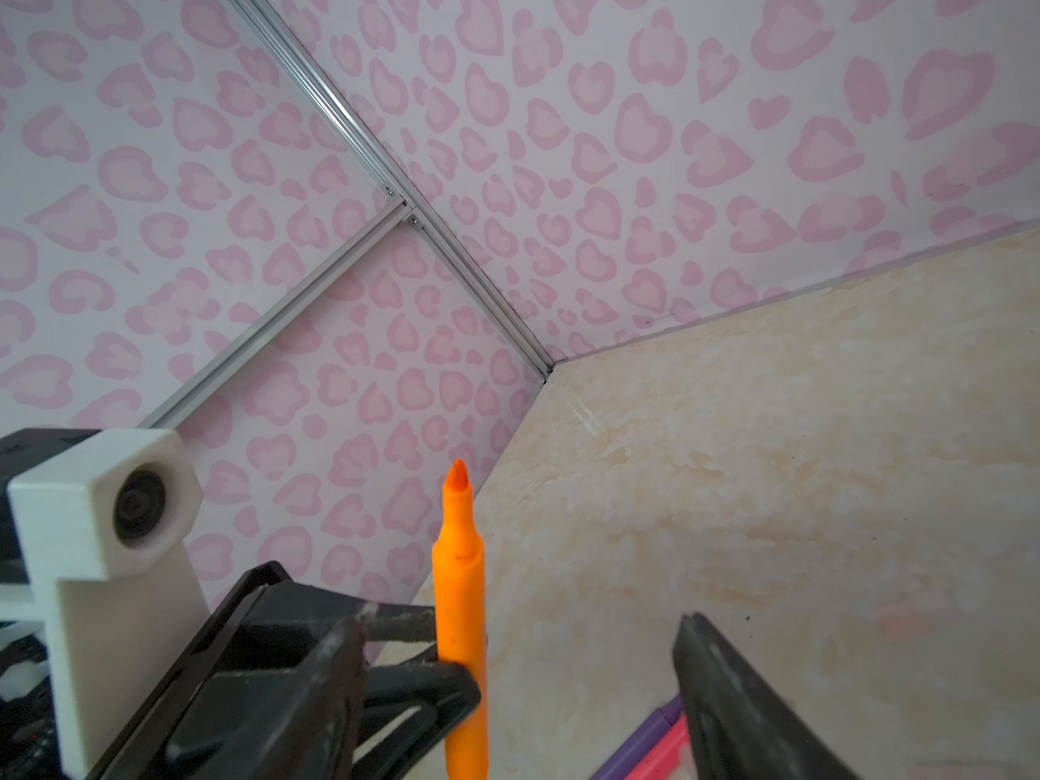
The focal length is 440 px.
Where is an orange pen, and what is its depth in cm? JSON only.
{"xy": [458, 567], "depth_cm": 11.7}
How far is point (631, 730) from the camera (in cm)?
31.6
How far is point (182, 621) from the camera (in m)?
0.146
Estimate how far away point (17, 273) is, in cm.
50.6
